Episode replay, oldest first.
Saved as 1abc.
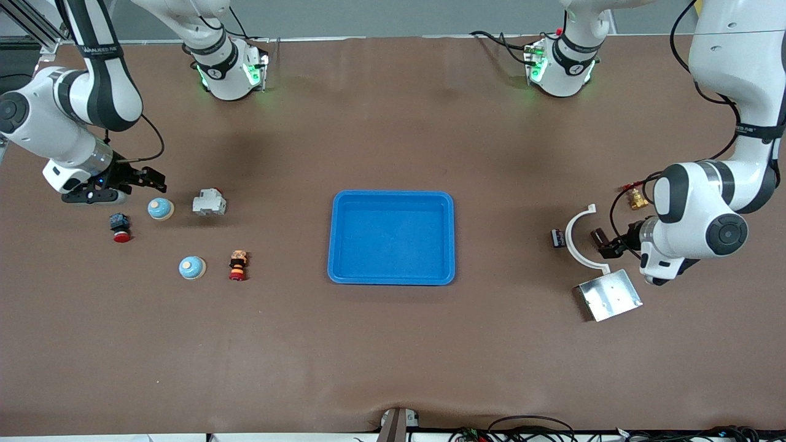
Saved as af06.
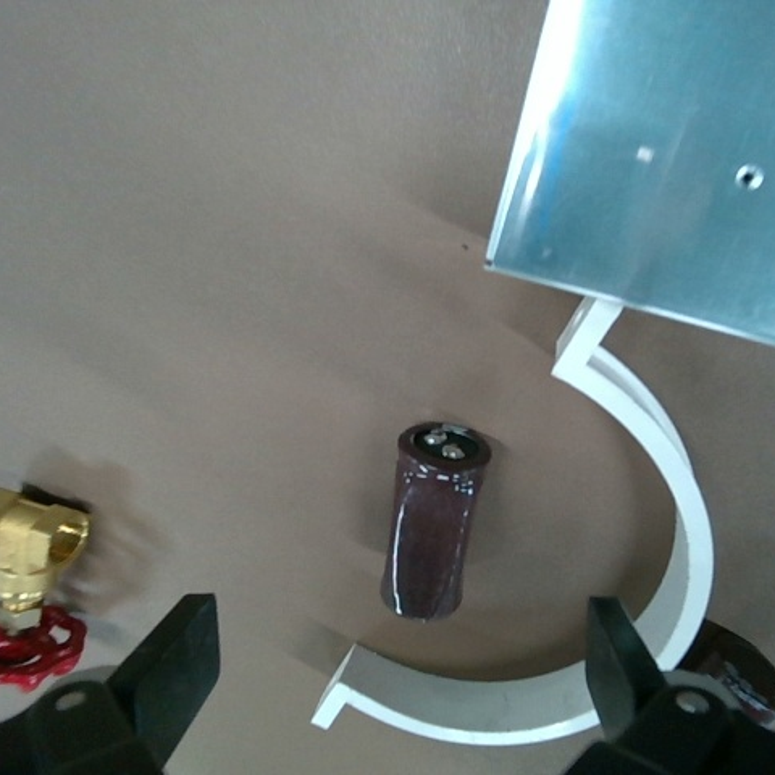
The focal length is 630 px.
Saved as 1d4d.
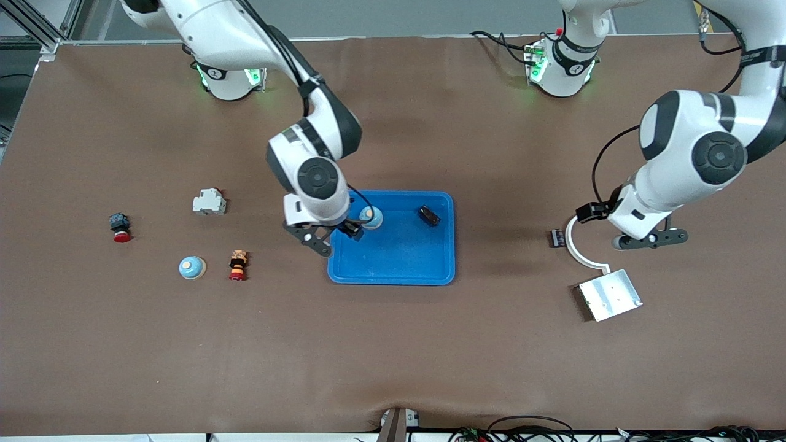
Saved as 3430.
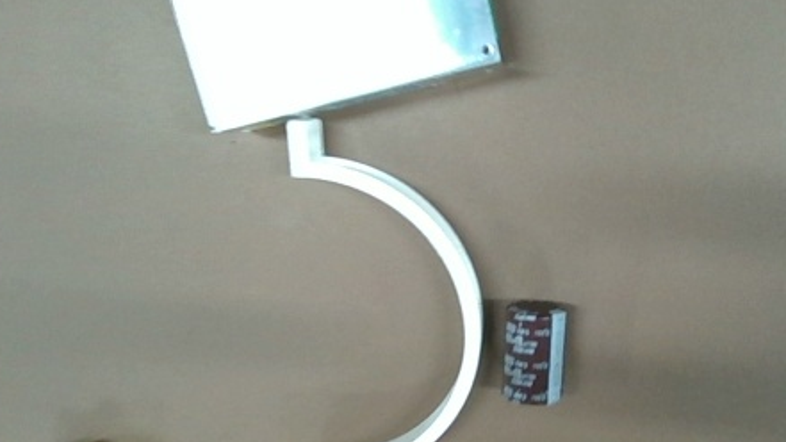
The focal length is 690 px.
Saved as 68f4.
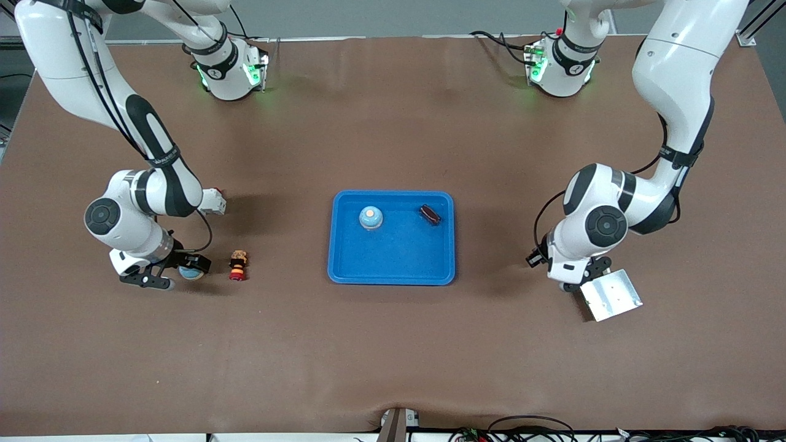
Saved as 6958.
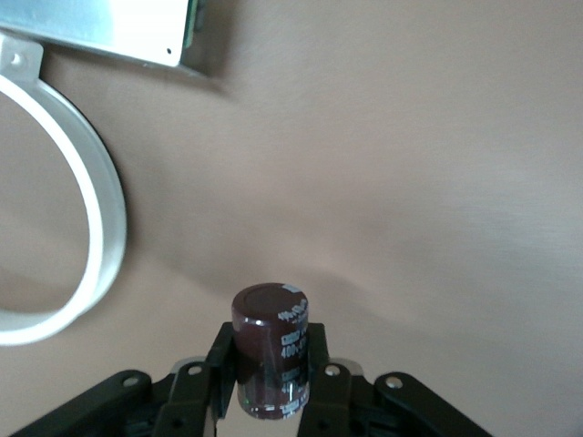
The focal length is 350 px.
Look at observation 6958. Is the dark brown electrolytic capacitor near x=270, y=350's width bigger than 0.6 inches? yes
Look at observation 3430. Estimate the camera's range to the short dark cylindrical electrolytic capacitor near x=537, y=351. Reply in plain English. It's about 12.9 inches away.
